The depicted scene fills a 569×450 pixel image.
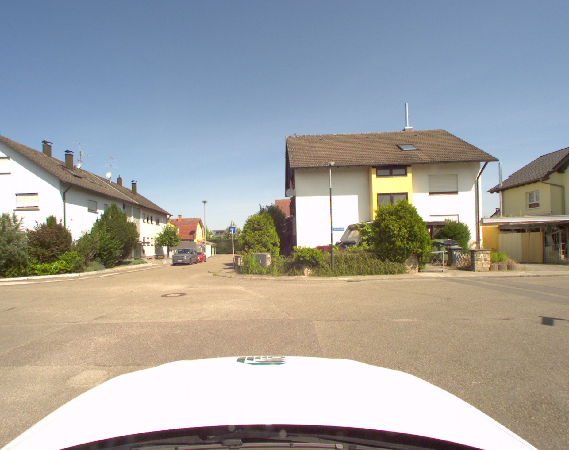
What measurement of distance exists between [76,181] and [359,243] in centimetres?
2200

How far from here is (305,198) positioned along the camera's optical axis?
21616mm

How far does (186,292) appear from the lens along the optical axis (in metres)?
9.47

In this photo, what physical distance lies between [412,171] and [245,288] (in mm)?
15538

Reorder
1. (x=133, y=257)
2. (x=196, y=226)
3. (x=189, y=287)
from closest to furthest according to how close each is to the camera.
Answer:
(x=189, y=287) < (x=133, y=257) < (x=196, y=226)

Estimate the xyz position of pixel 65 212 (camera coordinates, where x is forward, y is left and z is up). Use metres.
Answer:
(20.56, 16.18, 0.89)

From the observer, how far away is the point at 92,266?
757 inches

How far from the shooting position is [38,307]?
290 inches

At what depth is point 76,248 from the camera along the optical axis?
59.8ft

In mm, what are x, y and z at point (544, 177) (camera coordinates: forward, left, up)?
(29001, -22754, 4027)

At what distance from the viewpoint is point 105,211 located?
26.3m

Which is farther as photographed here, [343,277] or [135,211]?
[135,211]

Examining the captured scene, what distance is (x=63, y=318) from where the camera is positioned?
19.9 feet

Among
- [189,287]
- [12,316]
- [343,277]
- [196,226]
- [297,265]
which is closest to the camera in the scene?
[12,316]

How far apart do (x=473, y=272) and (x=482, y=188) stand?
1030 centimetres

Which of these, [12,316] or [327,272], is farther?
[327,272]

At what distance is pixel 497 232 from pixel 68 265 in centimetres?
2870

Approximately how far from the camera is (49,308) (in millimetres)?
7249

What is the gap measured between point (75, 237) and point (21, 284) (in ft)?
29.3

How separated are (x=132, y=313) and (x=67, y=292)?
5.82m

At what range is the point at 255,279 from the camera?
13279mm

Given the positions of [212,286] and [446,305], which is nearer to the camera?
[446,305]

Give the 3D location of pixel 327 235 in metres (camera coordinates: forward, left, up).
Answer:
(21.44, -2.90, -0.80)
